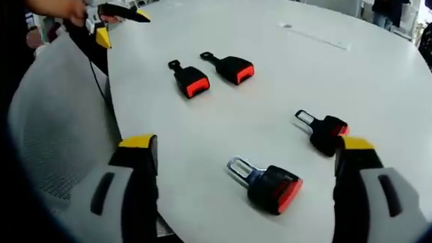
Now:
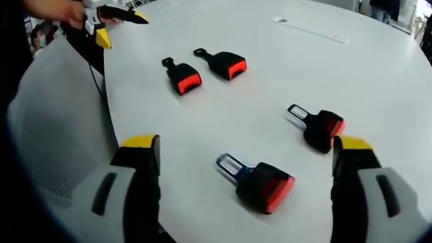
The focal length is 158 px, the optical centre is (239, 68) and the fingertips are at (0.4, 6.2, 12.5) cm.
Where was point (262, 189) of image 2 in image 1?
[273, 191]
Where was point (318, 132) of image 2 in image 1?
[324, 137]
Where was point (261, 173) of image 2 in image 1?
[272, 175]
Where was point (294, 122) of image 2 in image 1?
[301, 127]
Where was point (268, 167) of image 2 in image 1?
[278, 169]
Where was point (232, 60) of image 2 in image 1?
[240, 65]
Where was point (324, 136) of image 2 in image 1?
[330, 140]
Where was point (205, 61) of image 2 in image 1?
[213, 65]
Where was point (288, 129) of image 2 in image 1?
[296, 134]
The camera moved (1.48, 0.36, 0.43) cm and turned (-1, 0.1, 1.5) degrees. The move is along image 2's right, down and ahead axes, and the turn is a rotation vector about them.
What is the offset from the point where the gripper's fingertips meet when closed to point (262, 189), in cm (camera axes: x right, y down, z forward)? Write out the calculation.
In image 1: (273, 191)
Lens distortion: too large to triangulate
Depth by eye ~ 12.0 cm
Right of the camera ~ 2.2 cm
Down from the camera ~ 11.8 cm
From the fingertips = (right, down, depth) - fingertips = (2.2, 11.8, 12.0) - (0.4, 6.2, 12.5) = (1.8, 5.6, -0.5) cm
Between the fingers? no
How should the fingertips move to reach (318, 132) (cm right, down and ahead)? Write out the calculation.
In image 1: (324, 137)
Lens distortion: too large to triangulate
Depth by eye ~ 17.1 cm
Right of the camera ~ 10.1 cm
Down from the camera ~ 8.2 cm
From the fingertips = (right, down, depth) - fingertips = (10.1, 8.2, 17.1) - (0.4, 6.2, 12.5) = (9.7, 2.0, 4.6) cm
Between the fingers? no
